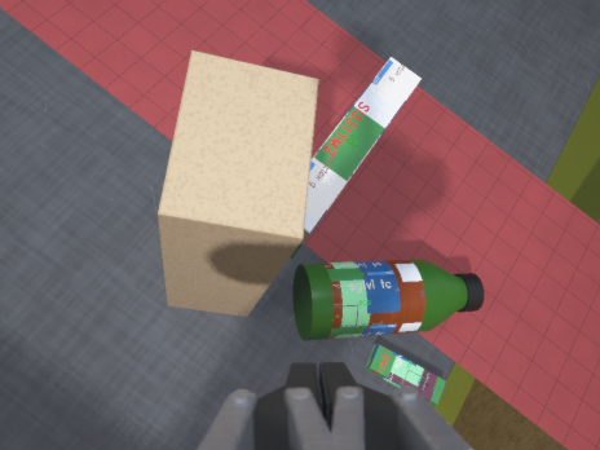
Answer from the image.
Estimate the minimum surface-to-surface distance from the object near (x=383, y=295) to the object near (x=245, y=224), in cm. 3.0
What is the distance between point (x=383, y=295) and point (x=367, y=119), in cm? 13.6
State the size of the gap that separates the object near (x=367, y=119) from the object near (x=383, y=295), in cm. 1.3
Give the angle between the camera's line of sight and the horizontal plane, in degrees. 65
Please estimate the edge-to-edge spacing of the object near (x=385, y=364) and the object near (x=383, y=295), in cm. 0.8
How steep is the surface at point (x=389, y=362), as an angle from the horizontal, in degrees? 0
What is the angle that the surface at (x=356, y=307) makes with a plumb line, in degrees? 67
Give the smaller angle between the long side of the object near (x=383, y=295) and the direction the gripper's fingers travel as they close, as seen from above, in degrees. 5
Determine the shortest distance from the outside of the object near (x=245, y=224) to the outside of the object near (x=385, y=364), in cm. 9.8
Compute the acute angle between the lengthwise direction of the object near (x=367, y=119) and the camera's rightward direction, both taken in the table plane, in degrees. 56
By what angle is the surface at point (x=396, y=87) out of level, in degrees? 0
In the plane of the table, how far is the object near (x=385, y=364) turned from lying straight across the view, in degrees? 26
